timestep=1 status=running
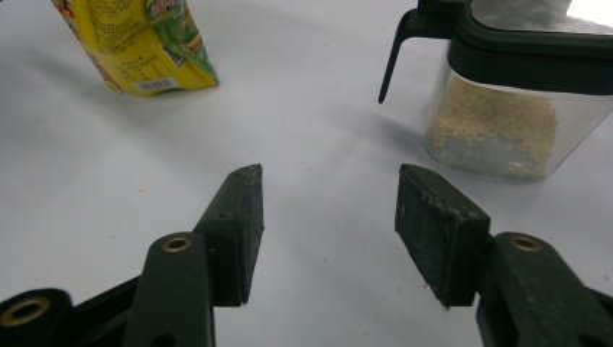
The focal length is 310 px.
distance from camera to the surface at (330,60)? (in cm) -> The surface at (330,60) is at a depth of 25.7 cm.
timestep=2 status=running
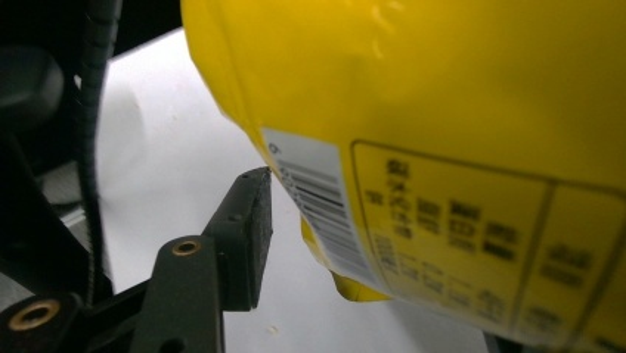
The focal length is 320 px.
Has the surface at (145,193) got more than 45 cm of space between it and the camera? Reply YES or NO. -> NO
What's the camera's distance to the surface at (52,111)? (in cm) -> From the lens, the surface at (52,111) is about 20.5 cm away.
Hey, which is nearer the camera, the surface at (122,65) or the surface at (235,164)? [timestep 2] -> The surface at (122,65) and the surface at (235,164) differ in depth, and the closer of them is the surface at (235,164).
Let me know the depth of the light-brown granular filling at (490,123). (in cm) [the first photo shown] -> The light-brown granular filling at (490,123) has a depth from the camera of 15.6 cm.
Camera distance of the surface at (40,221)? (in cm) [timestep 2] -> From where the picture was taken, the surface at (40,221) is about 26.7 cm away.
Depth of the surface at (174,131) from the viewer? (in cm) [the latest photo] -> The surface at (174,131) appears at a camera distance of 24.2 cm.
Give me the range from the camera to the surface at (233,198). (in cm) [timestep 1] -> The estimated depth of the surface at (233,198) from the camera is 8.2 cm.
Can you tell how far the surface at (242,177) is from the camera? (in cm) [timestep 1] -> In camera coordinates, the surface at (242,177) has a depth of 9.6 cm.
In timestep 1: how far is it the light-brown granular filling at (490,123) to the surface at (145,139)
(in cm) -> The estimated distance from the surface at (145,139) to the light-brown granular filling at (490,123) is 22.8 cm.
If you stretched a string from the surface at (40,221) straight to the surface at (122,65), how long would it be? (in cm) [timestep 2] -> The distance of the surface at (40,221) from the surface at (122,65) is about 16.2 cm.
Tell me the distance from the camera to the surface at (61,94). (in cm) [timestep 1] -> From the lens, the surface at (61,94) is about 28.4 cm away.
